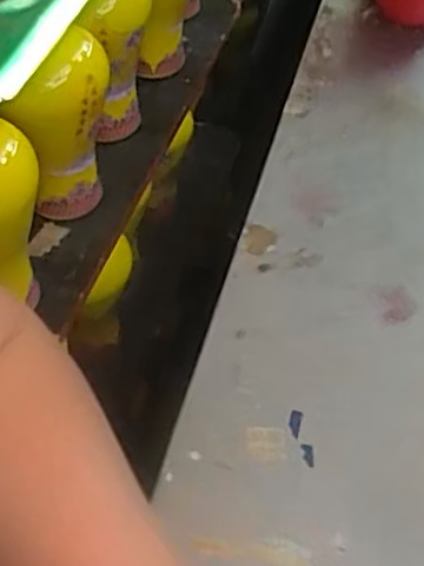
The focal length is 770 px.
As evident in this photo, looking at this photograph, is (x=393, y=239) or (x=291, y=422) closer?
(x=291, y=422)

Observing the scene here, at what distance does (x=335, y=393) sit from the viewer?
0.508 m

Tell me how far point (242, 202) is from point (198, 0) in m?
0.286

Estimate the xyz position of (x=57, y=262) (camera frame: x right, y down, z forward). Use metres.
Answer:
(-0.136, -0.018, 0.663)

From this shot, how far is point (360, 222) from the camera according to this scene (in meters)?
0.615

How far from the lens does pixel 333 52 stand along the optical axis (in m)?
0.765

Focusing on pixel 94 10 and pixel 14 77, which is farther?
pixel 94 10

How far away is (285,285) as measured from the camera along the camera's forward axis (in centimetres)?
56.9

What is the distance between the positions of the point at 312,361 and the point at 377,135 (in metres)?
0.253

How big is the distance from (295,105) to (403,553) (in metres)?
0.417

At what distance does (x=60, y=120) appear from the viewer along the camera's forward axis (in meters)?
0.606

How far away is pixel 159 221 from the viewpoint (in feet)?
3.348

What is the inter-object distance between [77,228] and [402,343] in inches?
12.39

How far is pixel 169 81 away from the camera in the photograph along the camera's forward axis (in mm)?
847

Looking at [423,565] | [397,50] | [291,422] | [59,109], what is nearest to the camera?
[423,565]

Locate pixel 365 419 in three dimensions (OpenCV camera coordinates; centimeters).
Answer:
(9.5, 8.5, 49.7)

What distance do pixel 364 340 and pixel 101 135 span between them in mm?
351

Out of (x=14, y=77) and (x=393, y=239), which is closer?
(x=14, y=77)

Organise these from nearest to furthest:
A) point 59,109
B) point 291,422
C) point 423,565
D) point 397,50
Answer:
point 423,565 < point 291,422 < point 59,109 < point 397,50

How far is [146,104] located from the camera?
815 mm

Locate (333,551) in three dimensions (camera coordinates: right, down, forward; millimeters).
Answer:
(66, 147, 439)

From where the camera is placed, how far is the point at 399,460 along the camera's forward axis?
1.577 ft

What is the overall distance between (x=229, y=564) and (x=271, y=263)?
229 millimetres
